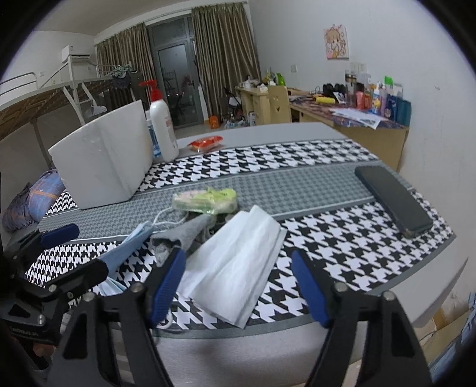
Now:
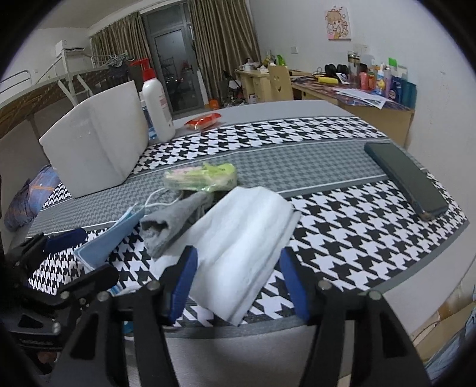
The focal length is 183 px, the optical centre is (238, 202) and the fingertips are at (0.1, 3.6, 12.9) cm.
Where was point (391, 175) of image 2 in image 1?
[378, 197]
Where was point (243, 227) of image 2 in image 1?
[241, 244]
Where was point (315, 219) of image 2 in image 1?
[305, 239]
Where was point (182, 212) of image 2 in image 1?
[191, 232]
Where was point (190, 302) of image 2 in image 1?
[196, 308]
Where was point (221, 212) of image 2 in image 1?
[225, 233]
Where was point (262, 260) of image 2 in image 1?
[258, 273]
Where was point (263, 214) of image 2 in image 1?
[259, 233]
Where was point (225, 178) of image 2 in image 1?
[228, 202]
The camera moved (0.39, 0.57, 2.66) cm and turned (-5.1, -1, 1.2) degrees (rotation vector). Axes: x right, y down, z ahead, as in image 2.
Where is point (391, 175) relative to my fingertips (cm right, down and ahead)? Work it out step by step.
Same point in image 1: (378, 197)
Lens distortion: too large to triangulate
Depth by eye ≈ 17.4 cm
Right of the camera ≈ 20.0 cm
Down from the camera ≈ -3.6 cm
Offset = (right, down, depth) - fingertips = (20.0, -3.6, 17.4) - (0.1, 3.6, 12.9) = (19.9, -7.2, 4.5) cm
Would closing now pinch that exact spot? no
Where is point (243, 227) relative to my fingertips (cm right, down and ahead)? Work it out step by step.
Same point in image 1: (241, 244)
Lens distortion: small
With the camera's turn undone = (241, 244) rotated by (5.1, 1, -1.2) degrees = (245, 227)
Shift in x = 245 - 243 = 2 px, too small to triangulate
Depth by eye ≈ 14.0 cm
Right of the camera = (x - centre x) * depth / focal length = (243 - 238) * 14.0 / 183 = 0.4 cm
Down from the camera = (y - centre y) * depth / focal length = (227 - 202) * 14.0 / 183 = 1.9 cm
Offset = (right, down, depth) - fingertips = (0.4, 1.9, 14.0) - (0.1, 3.6, 12.9) = (0.3, -1.7, 1.1) cm
Would closing now pinch that exact spot? maybe
